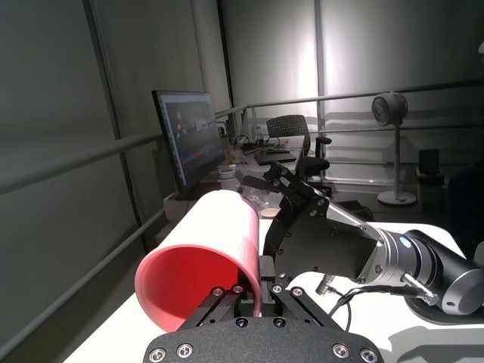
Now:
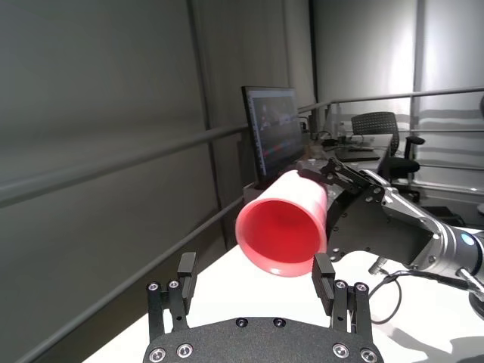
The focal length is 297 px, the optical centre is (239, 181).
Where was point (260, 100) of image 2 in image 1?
[174, 105]
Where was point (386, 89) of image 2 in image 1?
[295, 94]
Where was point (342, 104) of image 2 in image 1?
[257, 108]
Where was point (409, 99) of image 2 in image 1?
[315, 103]
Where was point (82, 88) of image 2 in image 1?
out of view
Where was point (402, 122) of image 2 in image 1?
[311, 124]
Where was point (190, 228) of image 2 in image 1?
[105, 250]
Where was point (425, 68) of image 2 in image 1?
[326, 74]
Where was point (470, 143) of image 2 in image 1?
[367, 140]
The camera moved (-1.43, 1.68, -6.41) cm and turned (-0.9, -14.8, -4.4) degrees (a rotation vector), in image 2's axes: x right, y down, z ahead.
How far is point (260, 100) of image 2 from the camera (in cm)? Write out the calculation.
Match in image 1: (174, 105)
Lens distortion: small
With the camera's turn undone = (174, 105) rotated by (0.9, 14.8, 4.4) degrees = (258, 100)
Disparity in x = 258 - 260 = -2 px, too small to triangulate
Depth by eye ~ 121.0 cm
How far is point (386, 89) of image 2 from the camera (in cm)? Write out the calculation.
Match in image 1: (295, 94)
Lens distortion: small
With the camera's turn undone = (295, 94) rotated by (0.9, 14.8, 4.4) degrees = (389, 89)
Disparity in x = 389 - 386 = 3 px, too small to triangulate
Depth by eye ~ 292.0 cm
